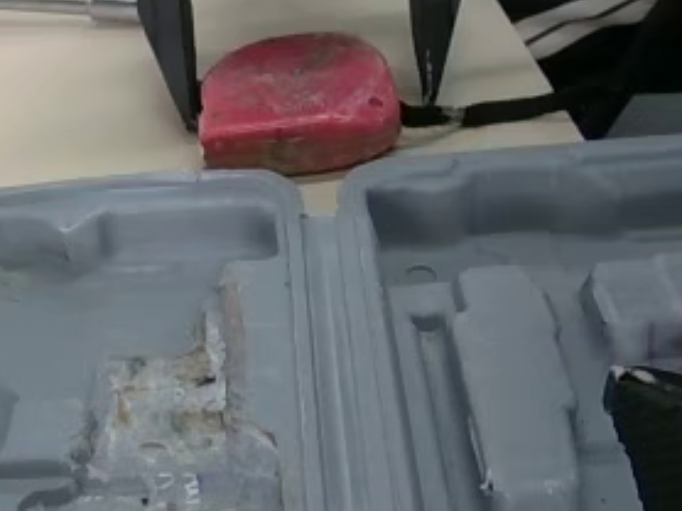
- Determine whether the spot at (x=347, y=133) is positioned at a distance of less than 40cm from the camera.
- yes
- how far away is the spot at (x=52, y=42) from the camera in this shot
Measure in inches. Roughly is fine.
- The depth is 15in.
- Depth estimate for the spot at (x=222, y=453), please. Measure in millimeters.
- Its depth is about 198mm.
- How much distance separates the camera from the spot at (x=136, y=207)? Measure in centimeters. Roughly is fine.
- Somewhere near 24cm.
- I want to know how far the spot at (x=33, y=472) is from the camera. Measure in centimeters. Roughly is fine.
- The camera is 19cm from the spot at (x=33, y=472).
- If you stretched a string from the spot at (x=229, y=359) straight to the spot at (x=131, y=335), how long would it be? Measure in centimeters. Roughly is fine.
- I'd say 4cm.
